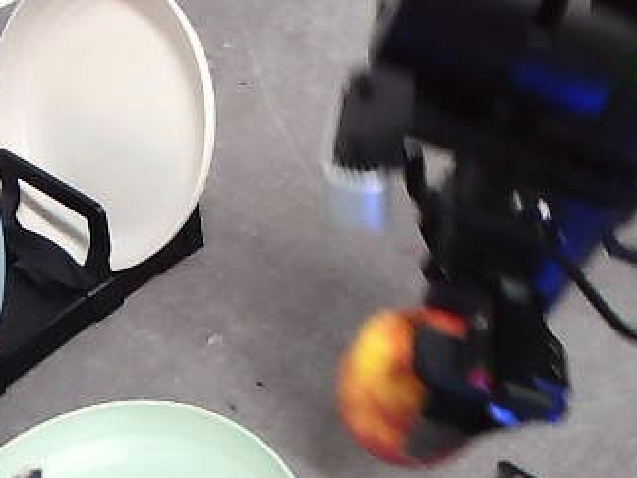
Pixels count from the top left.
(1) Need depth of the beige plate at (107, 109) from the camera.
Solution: 60.6 cm
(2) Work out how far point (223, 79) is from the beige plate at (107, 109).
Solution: 21.4 cm
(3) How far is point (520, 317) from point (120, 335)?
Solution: 29.8 cm
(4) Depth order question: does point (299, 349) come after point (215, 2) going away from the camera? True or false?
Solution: false
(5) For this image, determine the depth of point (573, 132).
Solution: 32.3 cm
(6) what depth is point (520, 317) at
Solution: 36.3 cm
